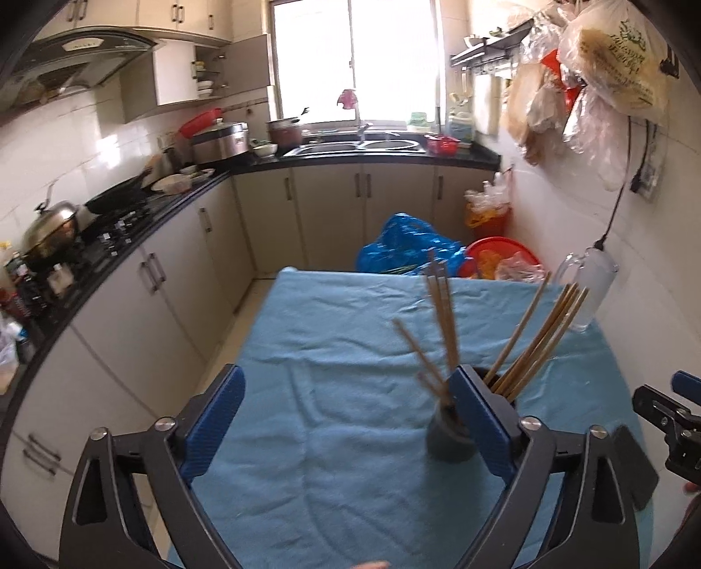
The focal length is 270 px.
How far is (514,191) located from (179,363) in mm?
1672

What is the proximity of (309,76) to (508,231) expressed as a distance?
1.62m

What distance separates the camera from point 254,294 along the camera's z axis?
166.0 cm

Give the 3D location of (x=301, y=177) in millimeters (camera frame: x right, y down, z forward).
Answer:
(-246, -596, 1309)

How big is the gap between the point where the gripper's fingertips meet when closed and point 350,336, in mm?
301

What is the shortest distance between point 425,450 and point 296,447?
0.16 m

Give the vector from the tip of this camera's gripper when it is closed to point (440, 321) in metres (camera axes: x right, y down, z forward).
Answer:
(0.076, -0.011, 0.080)

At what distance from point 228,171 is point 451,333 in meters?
1.46

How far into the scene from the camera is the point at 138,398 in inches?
27.38

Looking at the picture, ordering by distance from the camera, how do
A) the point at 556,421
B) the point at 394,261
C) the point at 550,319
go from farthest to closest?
the point at 394,261, the point at 556,421, the point at 550,319

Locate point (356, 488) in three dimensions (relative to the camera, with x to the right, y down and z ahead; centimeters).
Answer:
(0.9, 22.4, 24.7)

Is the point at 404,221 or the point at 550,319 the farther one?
the point at 404,221

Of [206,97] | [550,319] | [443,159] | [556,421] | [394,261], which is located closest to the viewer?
[550,319]

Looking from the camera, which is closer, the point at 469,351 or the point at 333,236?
the point at 469,351

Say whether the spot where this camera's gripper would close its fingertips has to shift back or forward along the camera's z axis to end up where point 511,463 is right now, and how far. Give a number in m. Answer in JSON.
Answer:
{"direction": "back", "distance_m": 0.073}

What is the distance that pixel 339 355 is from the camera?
0.40 m

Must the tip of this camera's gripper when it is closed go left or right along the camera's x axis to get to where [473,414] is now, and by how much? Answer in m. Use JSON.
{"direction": "right", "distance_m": 0.049}

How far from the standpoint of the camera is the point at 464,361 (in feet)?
1.24

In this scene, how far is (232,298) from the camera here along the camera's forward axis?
146.9 cm

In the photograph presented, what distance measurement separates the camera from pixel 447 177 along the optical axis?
1217 mm

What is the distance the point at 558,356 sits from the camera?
356mm

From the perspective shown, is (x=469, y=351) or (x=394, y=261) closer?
(x=469, y=351)

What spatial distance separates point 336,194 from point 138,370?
1227 millimetres

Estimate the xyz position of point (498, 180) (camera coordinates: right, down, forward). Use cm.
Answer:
(65.3, -48.4, 96.9)

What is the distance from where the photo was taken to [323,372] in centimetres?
37.7

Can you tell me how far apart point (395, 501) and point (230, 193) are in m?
1.52

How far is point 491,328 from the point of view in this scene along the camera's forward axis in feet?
1.39
